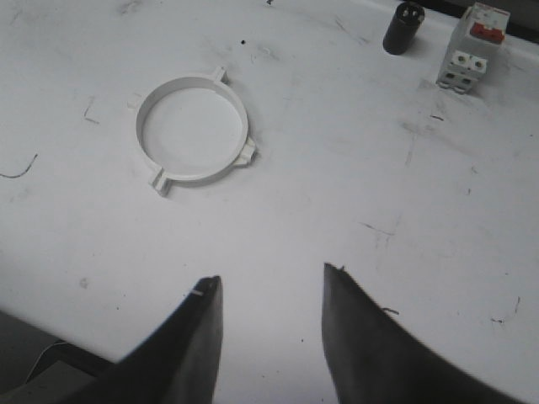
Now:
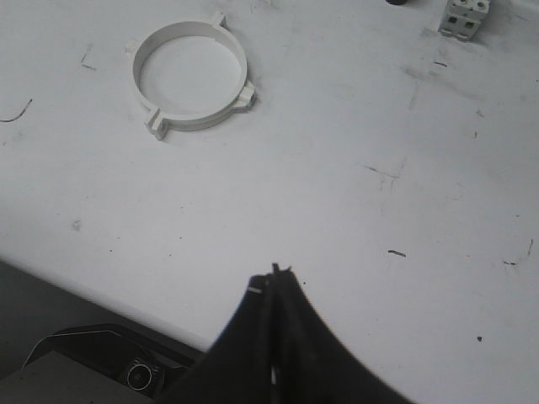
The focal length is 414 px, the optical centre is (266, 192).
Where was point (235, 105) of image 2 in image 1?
[236, 163]
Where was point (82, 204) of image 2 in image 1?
[88, 263]
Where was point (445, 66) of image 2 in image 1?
[442, 120]
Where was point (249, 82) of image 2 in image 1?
[250, 138]
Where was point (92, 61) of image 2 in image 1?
[94, 115]
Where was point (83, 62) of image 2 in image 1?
[86, 116]
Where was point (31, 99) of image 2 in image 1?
[36, 154]
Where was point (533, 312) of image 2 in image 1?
[518, 372]
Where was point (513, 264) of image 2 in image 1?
[500, 322]
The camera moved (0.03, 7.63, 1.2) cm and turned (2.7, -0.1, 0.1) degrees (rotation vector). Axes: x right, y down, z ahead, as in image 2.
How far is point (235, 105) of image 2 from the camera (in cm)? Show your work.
Same point in image 1: (236, 163)
Lens distortion: small
With the camera's turn undone = (236, 163) rotated by (-2.7, 0.1, -0.1) degrees = (237, 183)
Disparity in y = 183 - 105 = 78 px
Pixels from centre = 183 - 192 = -9 px
Depth = (focal length · move down - pixels from centre · move ahead) / disparity = (414 · 7.63 - (-9) · 1.2) / 78 = (3158.82 - (-10.8)) / 78 = 3169.62 / 78 = 40.6 cm
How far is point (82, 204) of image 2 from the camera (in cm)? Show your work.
Same point in image 1: (88, 263)
Lens distortion: small
With the camera's turn undone = (88, 263) rotated by (-2.7, 0.1, -0.1) degrees = (87, 284)
Disparity in y = 284 - 204 = 80 px
Pixels from centre = 284 - 192 = 92 px
Depth = (focal length · move down - pixels from centre · move ahead) / disparity = (414 · 7.63 - 92 · 1.2) / 80 = (3158.82 - 110.4) / 80 = 3048.42 / 80 = 38.1 cm
